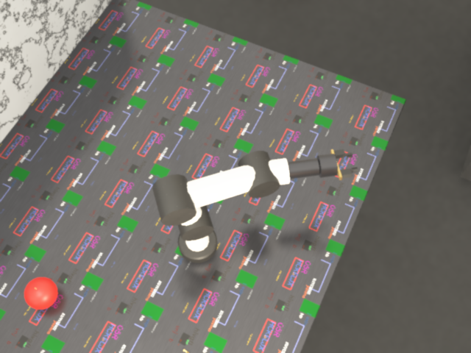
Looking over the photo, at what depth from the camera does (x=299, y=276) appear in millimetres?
1494

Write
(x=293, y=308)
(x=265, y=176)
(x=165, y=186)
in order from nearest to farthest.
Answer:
1. (x=165, y=186)
2. (x=265, y=176)
3. (x=293, y=308)

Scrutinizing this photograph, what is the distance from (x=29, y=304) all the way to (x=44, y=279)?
0.071 meters

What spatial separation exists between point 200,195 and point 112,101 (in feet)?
2.131

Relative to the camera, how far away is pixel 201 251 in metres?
1.492

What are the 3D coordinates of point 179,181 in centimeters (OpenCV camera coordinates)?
(-12.4, 1.1, 124.3)

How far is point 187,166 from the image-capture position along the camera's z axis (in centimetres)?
165.1

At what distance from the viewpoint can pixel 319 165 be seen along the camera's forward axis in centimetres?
135.6

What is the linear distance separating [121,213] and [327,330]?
90.2 cm

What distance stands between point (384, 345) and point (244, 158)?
1.039 meters

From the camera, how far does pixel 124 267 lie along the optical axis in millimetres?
1511

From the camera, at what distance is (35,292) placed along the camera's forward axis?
1.406 metres

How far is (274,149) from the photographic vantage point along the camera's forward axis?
1675 millimetres

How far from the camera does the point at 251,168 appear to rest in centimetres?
133.5

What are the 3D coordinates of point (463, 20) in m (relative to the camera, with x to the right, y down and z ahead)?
(1.086, -0.742, 2.688)

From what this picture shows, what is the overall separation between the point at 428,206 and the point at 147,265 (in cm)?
124.9

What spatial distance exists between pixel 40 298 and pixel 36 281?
1.87 inches

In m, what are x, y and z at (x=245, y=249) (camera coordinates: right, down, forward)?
(0.027, 0.199, 1.531)

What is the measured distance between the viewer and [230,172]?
4.314 feet

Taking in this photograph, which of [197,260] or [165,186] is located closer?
[165,186]

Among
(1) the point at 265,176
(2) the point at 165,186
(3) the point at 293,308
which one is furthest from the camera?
(3) the point at 293,308

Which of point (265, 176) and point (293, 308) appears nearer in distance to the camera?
point (265, 176)

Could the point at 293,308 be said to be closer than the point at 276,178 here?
No
